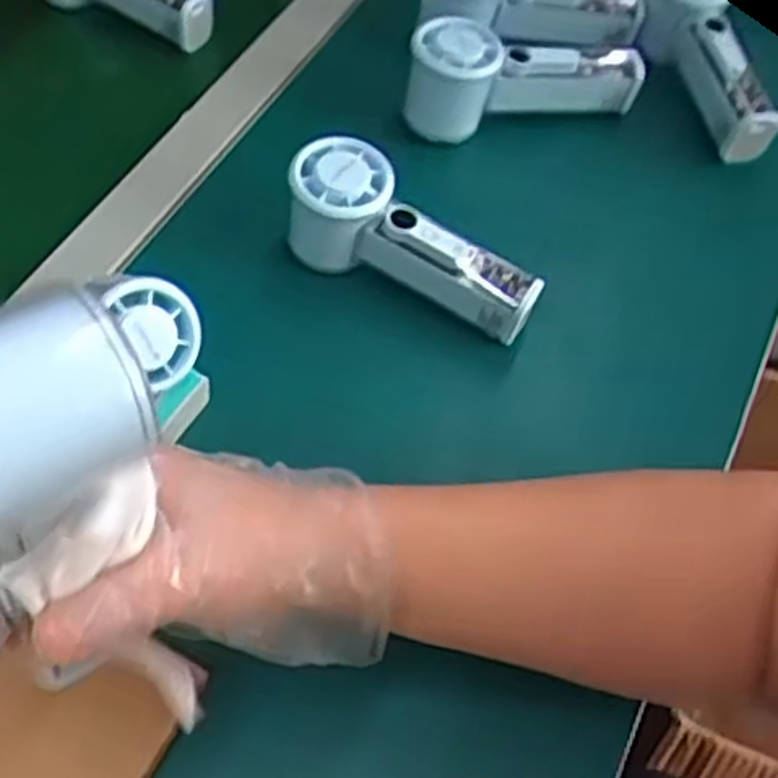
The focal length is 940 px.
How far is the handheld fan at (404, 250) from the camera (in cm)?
53.2
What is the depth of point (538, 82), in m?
0.603
